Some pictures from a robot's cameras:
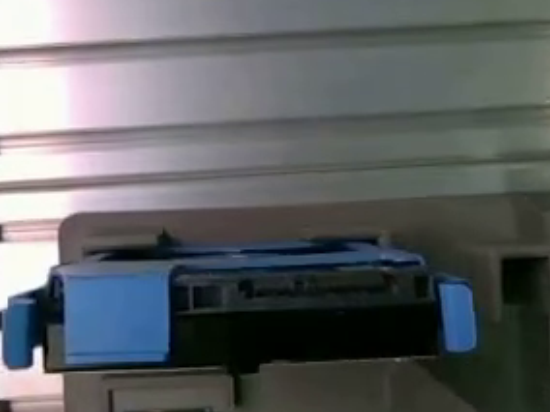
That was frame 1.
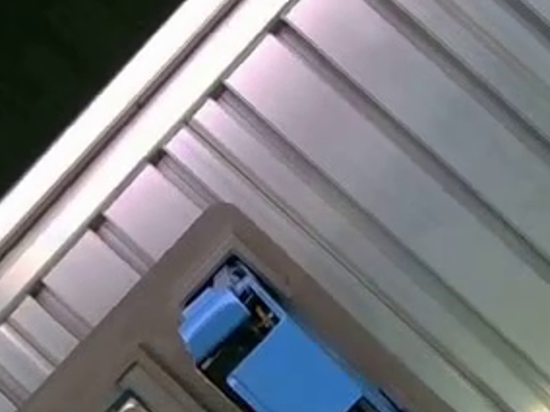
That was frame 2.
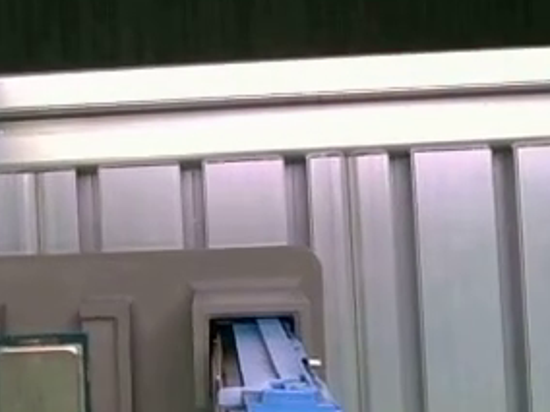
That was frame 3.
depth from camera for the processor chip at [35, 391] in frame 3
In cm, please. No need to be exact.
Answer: I'd estimate 27 centimeters.
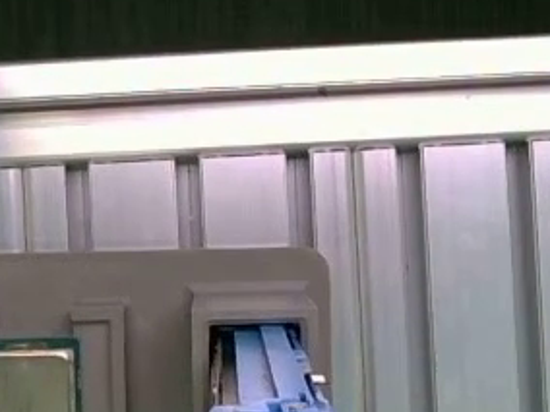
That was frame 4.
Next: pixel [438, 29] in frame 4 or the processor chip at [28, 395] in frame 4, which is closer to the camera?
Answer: The closer one is the processor chip at [28, 395] in frame 4.
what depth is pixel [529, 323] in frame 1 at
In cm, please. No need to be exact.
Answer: It's roughly 36 centimeters from the lens.
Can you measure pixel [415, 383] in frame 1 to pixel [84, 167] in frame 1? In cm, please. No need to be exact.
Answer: I'd say 18 centimeters.
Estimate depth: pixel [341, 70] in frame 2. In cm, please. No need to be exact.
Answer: Estimated at 34 centimeters.
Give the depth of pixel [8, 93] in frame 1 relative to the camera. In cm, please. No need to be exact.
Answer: I'd say 34 centimeters.
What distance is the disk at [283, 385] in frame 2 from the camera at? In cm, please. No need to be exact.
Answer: Somewhere near 18 centimeters.
